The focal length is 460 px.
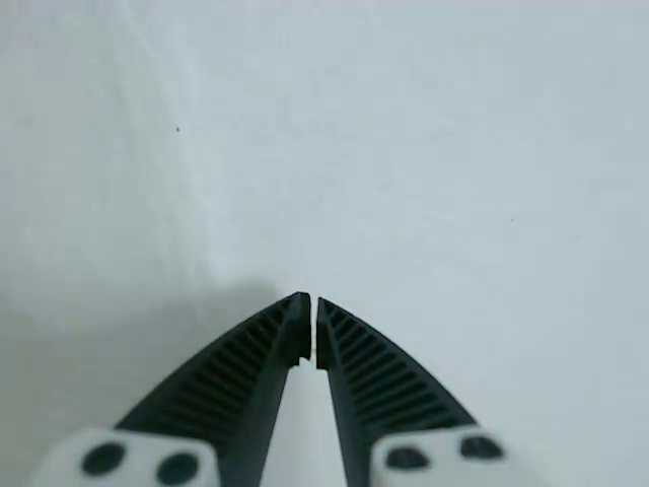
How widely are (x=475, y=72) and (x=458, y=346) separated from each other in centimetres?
9.2

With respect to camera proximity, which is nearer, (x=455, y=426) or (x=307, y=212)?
(x=455, y=426)

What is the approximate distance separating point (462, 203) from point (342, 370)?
0.259 ft

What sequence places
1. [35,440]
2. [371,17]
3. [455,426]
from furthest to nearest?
[371,17]
[35,440]
[455,426]

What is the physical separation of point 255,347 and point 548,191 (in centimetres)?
11.8

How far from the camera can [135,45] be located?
0.124 metres

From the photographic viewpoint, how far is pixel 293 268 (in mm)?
135

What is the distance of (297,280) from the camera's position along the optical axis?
13.5cm

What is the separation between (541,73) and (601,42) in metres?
0.031

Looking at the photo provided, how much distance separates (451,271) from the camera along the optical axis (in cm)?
15.0

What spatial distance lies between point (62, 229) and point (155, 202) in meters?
0.023

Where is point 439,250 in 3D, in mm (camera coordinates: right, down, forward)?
(34, 2, 149)

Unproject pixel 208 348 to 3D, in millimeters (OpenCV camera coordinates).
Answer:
(-28, 23, 103)

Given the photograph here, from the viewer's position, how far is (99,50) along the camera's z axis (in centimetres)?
12.1

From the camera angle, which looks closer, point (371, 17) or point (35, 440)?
point (35, 440)

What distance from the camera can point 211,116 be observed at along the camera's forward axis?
0.424ft

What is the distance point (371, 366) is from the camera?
99mm

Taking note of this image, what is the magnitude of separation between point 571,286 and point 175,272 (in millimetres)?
135

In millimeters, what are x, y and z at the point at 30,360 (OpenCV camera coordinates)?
(-76, 29, 115)

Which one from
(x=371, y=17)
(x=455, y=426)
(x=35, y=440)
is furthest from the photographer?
(x=371, y=17)

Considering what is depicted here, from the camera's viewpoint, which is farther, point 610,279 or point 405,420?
point 610,279

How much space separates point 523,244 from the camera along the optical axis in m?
0.159

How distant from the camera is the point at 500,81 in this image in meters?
0.158
